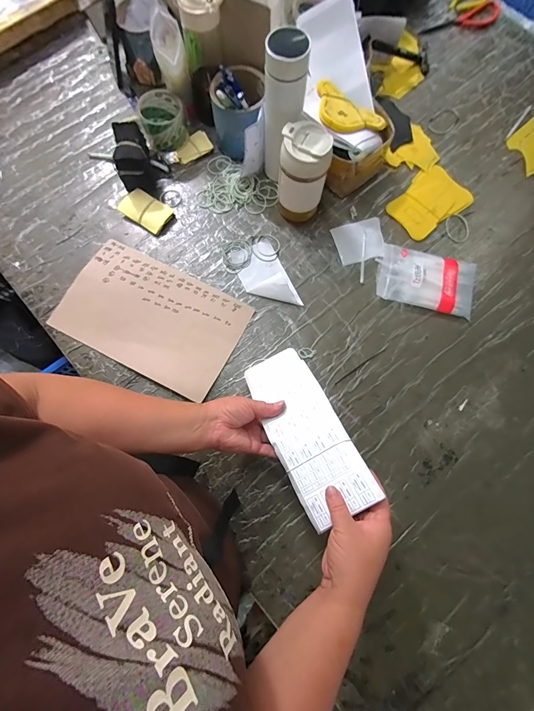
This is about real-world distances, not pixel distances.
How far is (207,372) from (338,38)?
625mm

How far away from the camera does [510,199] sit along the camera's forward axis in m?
0.662

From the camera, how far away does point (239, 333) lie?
1.937 feet

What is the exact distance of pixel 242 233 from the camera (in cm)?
64.2

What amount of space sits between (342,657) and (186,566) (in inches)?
7.65

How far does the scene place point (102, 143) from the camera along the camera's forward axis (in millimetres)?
675

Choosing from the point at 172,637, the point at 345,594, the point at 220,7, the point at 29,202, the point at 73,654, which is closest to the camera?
the point at 73,654

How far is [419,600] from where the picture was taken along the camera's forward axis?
0.488m

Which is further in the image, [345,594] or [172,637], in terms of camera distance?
[345,594]

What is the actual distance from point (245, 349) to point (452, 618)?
0.524 m

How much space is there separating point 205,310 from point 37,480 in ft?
1.414

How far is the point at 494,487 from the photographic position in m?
0.528

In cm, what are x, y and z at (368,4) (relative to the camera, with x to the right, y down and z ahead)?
(21.0, -72.7, 68.9)

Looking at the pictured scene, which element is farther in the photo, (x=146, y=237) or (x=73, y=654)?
(x=146, y=237)

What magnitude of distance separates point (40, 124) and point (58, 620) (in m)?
0.886

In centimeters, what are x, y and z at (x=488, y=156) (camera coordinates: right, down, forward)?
(45.6, -40.9, 68.2)

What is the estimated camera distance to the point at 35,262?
0.610m

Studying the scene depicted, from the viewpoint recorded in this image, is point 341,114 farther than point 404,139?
No

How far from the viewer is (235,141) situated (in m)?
0.650

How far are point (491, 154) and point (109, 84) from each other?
82.4cm

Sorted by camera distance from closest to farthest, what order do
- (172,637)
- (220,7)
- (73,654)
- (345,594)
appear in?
(73,654)
(172,637)
(345,594)
(220,7)

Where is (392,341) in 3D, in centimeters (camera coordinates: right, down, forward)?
(22.9, -2.5, 59.6)

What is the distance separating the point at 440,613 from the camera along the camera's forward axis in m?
0.483
